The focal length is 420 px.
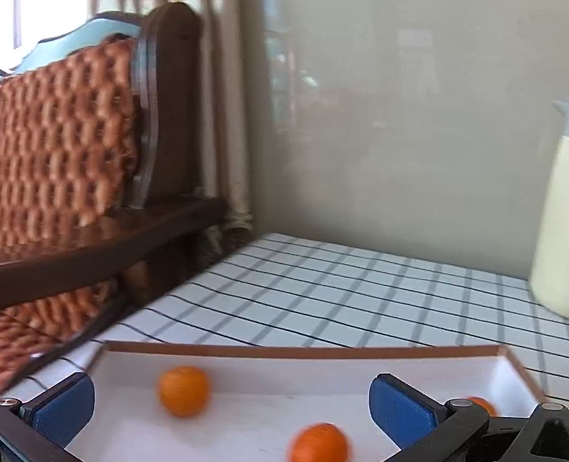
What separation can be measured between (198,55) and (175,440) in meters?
0.609

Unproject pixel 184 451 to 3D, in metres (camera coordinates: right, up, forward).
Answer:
(-0.066, -0.150, 0.252)

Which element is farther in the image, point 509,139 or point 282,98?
point 282,98

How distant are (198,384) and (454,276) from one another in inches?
16.38

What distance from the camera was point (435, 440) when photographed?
0.075m

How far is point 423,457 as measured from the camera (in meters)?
0.070

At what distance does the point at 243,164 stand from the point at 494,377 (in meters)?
0.542

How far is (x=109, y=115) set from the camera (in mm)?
609

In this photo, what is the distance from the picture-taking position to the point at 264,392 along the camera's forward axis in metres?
0.312

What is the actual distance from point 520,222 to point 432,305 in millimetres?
229

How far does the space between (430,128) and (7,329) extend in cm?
83.6

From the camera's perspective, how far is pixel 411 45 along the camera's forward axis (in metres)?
0.580

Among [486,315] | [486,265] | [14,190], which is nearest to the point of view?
[486,315]

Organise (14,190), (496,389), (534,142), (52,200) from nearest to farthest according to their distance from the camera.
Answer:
(496,389)
(534,142)
(52,200)
(14,190)

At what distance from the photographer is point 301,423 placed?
28.5 cm

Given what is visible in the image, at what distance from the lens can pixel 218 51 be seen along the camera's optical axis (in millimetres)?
663

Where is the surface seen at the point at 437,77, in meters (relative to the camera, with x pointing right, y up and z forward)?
(0.234, 0.234, 0.577)

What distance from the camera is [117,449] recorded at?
24.7cm

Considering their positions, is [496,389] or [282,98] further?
[282,98]

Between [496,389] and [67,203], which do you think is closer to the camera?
[496,389]

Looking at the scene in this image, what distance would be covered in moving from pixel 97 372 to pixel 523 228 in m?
0.593

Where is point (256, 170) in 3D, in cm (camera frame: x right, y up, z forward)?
(-4.9, 10.9, 75.2)

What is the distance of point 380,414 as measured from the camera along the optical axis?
4.77 inches
